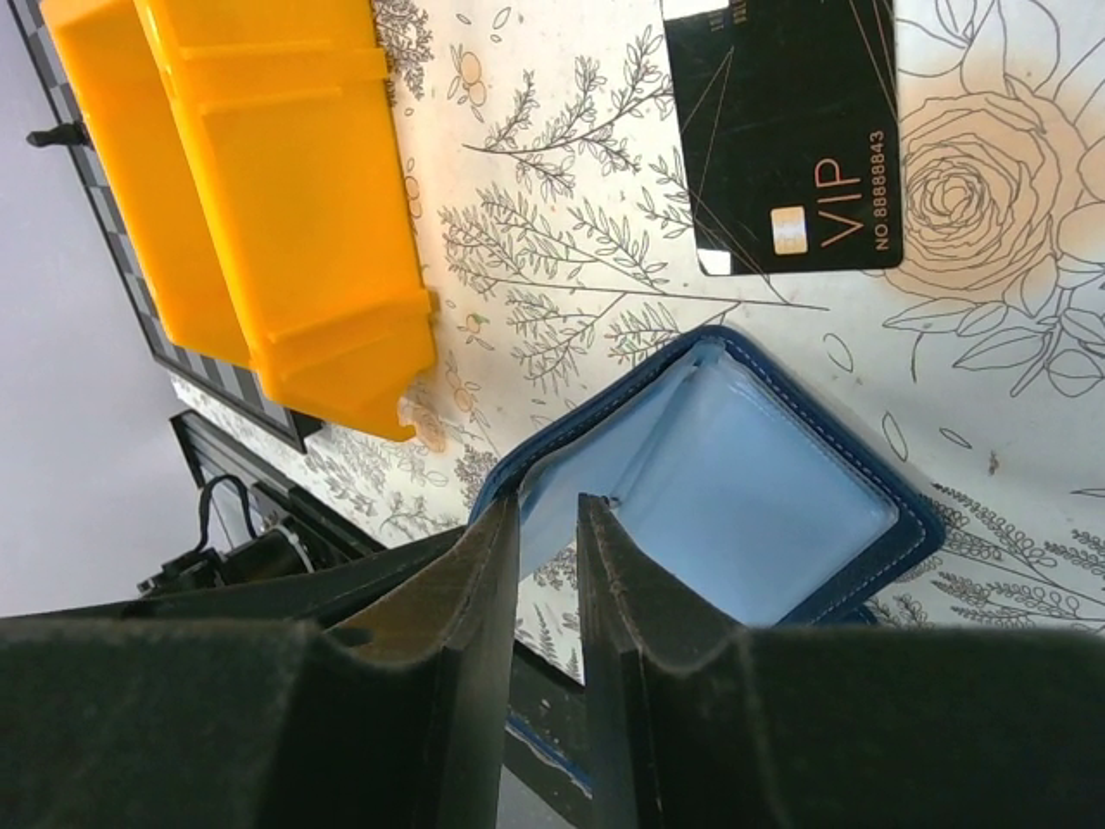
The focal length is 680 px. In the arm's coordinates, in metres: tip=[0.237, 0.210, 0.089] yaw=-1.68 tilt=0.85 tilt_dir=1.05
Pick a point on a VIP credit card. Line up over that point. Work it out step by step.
VIP credit card: at (784, 82)
Spot straight below the gripper: (723, 403)
Error right in the picture ≈ 0.000 m
Error up in the picture ≈ 0.081 m
Picture right, in the arm's axes = (cos(yaw), sin(yaw)) = (cos(-1.68), sin(-1.68)) = (-0.109, -0.994)
Picture up, in the arm's axes = (-sin(yaw), cos(yaw)) = (0.994, -0.109)
Move = error right * picture right + error up * picture up = 0.000 * (-0.109, -0.994) + 0.081 * (0.994, -0.109) = (0.081, -0.009) m
Target = tip + move = (0.237, 0.210) + (0.081, -0.009) = (0.318, 0.201) m
Distance to move = sqrt(0.081^2 + (-0.009)^2) = 0.081 m
Lined up already (within 0.02 m)? 0.081 >= 0.02, so no
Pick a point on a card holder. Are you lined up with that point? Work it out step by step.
Card holder: at (746, 491)
Spot straight below the gripper: (723, 403)
Error right in the picture ≈ 0.012 m
Error up in the picture ≈ -0.025 m
Picture right, in the arm's axes = (cos(yaw), sin(yaw)) = (cos(-1.68), sin(-1.68)) = (-0.109, -0.994)
Picture up, in the arm's axes = (-sin(yaw), cos(yaw)) = (0.994, -0.109)
Move = error right * picture right + error up * picture up = 0.012 * (-0.109, -0.994) + (-0.025) * (0.994, -0.109) = (-0.026, -0.009) m
Target = tip + move = (0.237, 0.210) + (-0.026, -0.009) = (0.211, 0.201) m
Distance to move = sqrt((-0.026)^2 + (-0.009)^2) = 0.028 m
Lined up (within 0.02 m)? 0.028 >= 0.02, so no
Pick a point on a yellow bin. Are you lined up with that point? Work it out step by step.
Yellow bin: at (239, 116)
Spot straight below the gripper: (723, 403)
Error right in the picture ≈ -0.150 m
Error up in the picture ≈ 0.065 m
Picture right, in the arm's axes = (cos(yaw), sin(yaw)) = (cos(-1.68), sin(-1.68)) = (-0.109, -0.994)
Picture up, in the arm's axes = (-sin(yaw), cos(yaw)) = (0.994, -0.109)
Move = error right * picture right + error up * picture up = -0.150 * (-0.109, -0.994) + 0.065 * (0.994, -0.109) = (0.081, 0.142) m
Target = tip + move = (0.237, 0.210) + (0.081, 0.142) = (0.318, 0.352) m
Distance to move = sqrt(0.081^2 + 0.142^2) = 0.163 m
Lined up (within 0.02 m)? 0.163 >= 0.02, so no
